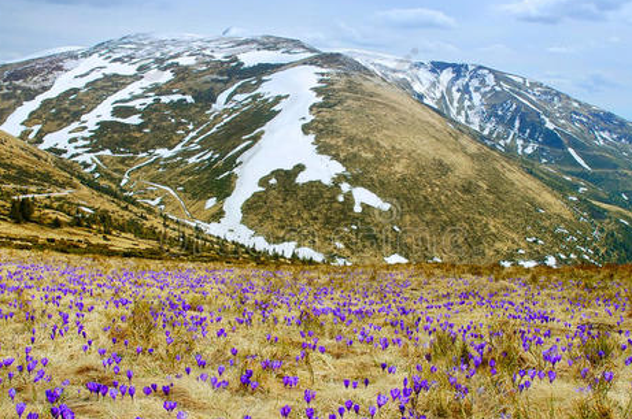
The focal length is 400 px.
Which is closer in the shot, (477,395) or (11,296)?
(477,395)

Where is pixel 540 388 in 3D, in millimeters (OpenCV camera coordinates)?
(2661, 2125, 4646)

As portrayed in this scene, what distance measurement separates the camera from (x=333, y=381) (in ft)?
17.6

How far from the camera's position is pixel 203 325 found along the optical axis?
7.94m

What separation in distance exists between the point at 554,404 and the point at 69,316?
8618mm

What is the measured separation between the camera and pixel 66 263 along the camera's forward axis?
68.8 feet

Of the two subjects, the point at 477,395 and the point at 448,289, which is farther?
the point at 448,289

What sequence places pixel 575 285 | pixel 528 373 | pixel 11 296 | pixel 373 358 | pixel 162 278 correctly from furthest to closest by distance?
pixel 162 278 → pixel 575 285 → pixel 11 296 → pixel 373 358 → pixel 528 373

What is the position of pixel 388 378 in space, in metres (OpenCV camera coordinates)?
(0.98, 2.30, 5.34)

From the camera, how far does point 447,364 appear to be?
553cm

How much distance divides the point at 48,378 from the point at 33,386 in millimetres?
449

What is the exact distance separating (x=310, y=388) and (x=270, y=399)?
64 cm

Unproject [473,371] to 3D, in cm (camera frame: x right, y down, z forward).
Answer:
(194, 201, 484)

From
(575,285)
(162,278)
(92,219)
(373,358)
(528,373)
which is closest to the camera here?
(528,373)

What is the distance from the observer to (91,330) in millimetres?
7260

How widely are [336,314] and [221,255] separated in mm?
54902

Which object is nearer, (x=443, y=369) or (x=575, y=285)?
(x=443, y=369)

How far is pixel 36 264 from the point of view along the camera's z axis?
60.3 ft

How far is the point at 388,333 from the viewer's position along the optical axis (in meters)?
7.90

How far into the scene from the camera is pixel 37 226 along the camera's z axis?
183 feet

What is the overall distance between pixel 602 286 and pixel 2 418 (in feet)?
49.7

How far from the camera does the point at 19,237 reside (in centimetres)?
4330

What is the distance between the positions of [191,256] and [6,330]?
4617 cm
